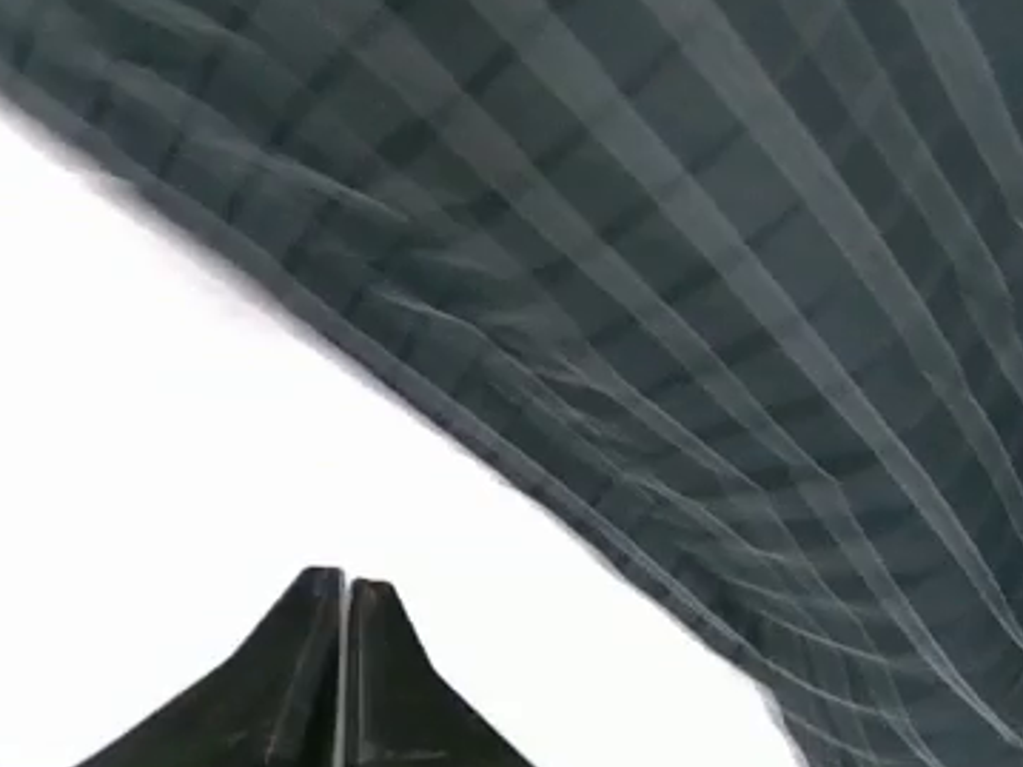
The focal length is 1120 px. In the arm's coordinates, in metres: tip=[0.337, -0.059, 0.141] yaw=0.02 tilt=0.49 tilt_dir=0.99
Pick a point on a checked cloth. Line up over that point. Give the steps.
Checked cloth: at (756, 206)
Where the gripper would land: (202, 299)
Error right in the image ≈ 0.112 m
Error up in the image ≈ 0.025 m
Image right, in the arm's axes = (cos(yaw), sin(yaw)) = (cos(0.02), sin(0.02)) = (1.000, 0.020)
Image up, in the arm's axes = (-sin(yaw), cos(yaw)) = (-0.020, 1.000)
Move = error right * image right + error up * image up = 0.112 * (1.000, 0.020) + 0.025 * (-0.020, 1.000) = (0.112, 0.027) m
Target = tip + move = (0.337, -0.059) + (0.112, 0.027) = (0.449, -0.032) m
Distance to move = sqrt(0.112^2 + 0.027^2) = 0.115 m
Lined up already (within 0.02 m)? 0.115 >= 0.02, so no
